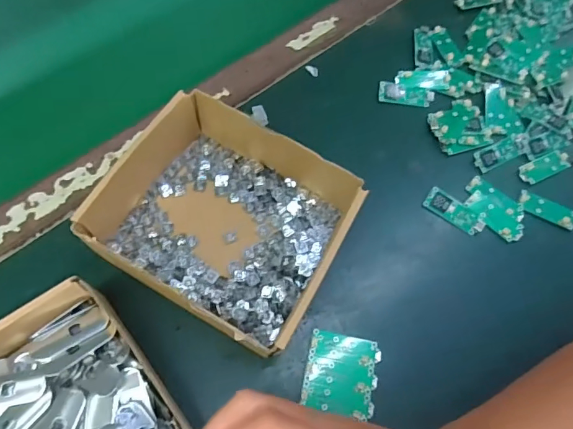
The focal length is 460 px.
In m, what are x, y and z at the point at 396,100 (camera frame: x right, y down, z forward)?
(0.104, -0.108, 0.433)

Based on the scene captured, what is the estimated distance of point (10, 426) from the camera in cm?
27.8

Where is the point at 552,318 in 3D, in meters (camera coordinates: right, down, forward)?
(0.222, 0.087, 0.382)

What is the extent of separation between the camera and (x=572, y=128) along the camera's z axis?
0.422 m

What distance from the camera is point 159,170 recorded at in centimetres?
38.5

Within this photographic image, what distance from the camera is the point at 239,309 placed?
0.339 m

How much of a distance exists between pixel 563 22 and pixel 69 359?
550 millimetres

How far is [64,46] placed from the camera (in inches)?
19.19

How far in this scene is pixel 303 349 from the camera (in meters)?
0.335

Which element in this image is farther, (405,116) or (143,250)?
(405,116)

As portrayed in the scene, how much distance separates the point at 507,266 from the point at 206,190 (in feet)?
0.852

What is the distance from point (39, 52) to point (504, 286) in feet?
1.667

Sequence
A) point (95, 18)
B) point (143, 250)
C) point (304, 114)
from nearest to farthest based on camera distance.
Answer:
point (143, 250)
point (304, 114)
point (95, 18)

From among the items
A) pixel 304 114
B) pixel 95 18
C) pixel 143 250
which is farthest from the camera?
pixel 95 18

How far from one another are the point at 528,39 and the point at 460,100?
11.9cm

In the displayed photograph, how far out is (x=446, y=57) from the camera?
0.457 meters

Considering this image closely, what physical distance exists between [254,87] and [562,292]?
32.7 cm

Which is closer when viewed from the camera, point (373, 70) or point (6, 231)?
point (6, 231)

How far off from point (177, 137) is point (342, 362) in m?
0.222

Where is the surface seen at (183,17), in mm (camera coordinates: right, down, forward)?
(-121, -232, 539)

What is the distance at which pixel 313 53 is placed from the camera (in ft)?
1.481

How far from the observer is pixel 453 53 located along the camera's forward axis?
459mm
